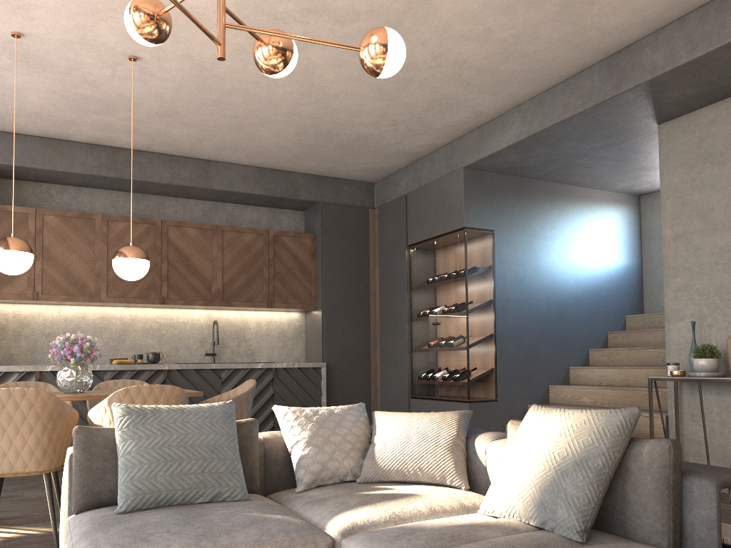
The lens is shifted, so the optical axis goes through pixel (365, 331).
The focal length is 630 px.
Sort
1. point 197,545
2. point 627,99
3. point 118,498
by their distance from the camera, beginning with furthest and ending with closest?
point 627,99, point 118,498, point 197,545

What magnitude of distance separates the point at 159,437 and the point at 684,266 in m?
3.93

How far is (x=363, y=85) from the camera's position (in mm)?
4802

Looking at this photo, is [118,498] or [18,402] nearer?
[118,498]

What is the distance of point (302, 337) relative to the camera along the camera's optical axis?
7404 millimetres

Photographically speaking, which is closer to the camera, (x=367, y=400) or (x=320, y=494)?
(x=320, y=494)

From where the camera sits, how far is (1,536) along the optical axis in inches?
138

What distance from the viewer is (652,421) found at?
4516 millimetres

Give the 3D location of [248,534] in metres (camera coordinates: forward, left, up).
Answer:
(2.17, 0.40, -0.70)

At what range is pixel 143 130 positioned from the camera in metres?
5.67

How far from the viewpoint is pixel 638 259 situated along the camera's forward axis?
6.92 m

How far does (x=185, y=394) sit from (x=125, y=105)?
9.24 feet

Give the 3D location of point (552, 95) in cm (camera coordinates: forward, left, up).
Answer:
(486, -144, 182)

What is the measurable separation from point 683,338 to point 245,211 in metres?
4.69

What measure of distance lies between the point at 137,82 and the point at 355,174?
284 centimetres

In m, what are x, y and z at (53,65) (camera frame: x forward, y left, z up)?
(4.43, 2.19, 1.87)

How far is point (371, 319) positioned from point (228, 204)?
6.78ft

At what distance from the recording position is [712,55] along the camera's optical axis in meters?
3.77

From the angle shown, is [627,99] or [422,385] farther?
[422,385]

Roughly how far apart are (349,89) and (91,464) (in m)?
3.48

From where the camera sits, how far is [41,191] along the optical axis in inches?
244

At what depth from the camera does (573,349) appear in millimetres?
6404

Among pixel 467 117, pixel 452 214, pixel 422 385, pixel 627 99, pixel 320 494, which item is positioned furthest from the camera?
pixel 422 385
